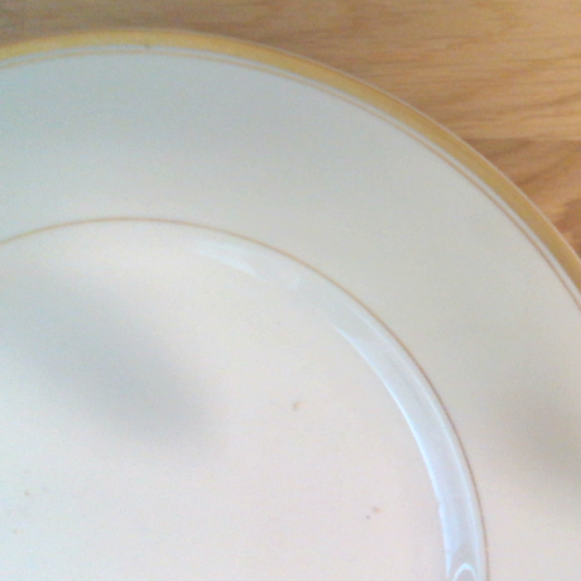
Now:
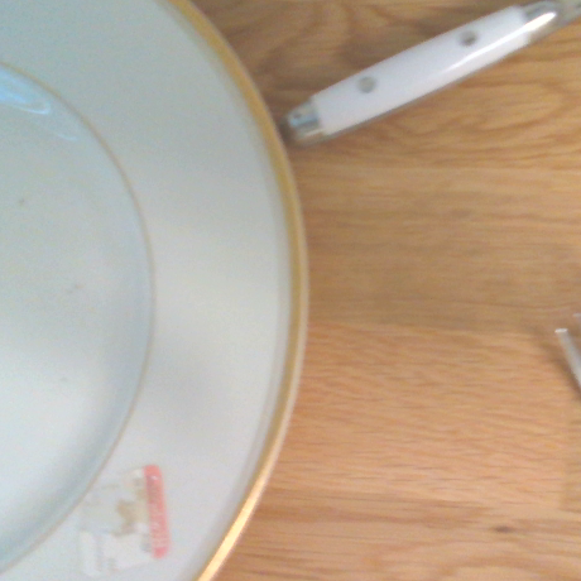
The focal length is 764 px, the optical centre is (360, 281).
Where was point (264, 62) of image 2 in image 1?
[561, 218]
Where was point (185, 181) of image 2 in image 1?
[509, 398]
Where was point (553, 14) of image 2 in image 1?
out of view
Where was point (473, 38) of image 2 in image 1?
out of view
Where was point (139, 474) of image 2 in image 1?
out of view
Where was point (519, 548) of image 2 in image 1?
out of view
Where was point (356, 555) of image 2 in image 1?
out of view
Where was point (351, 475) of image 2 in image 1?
out of view
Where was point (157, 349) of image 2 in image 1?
out of view
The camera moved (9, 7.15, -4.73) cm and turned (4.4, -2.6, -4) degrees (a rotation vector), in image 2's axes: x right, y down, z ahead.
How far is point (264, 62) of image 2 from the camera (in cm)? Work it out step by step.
In image 1: (561, 218)
Lens distortion: small
With the camera's turn undone = (561, 218) rotated by (-4.4, 2.6, 4) degrees = (600, 292)
Parallax in x = 600 - 264 = 336 px
Pixels from centre = 600 - 360 = 240 px
Depth = (focal length × move right - pixels from centre × move ahead) / parallax = (764 × 9 - 240 × (-4.73)) / 336 = (6876 - (-1135.2)) / 336 = 8011.2 / 336 = 23.8 cm
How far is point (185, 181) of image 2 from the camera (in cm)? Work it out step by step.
In image 1: (509, 398)
Lens distortion: small
With the camera's turn undone = (509, 398) rotated by (-4.4, 2.6, 4) degrees = (537, 472)
Parallax in x = 537 - 185 = 352 px
Pixels from centre = 537 - 360 = 177 px
Depth = (focal length × move right - pixels from centre × move ahead) / parallax = (764 × 9 - 177 × (-4.73)) / 352 = (6876 - (-837.21)) / 352 = 7713.21 / 352 = 21.9 cm
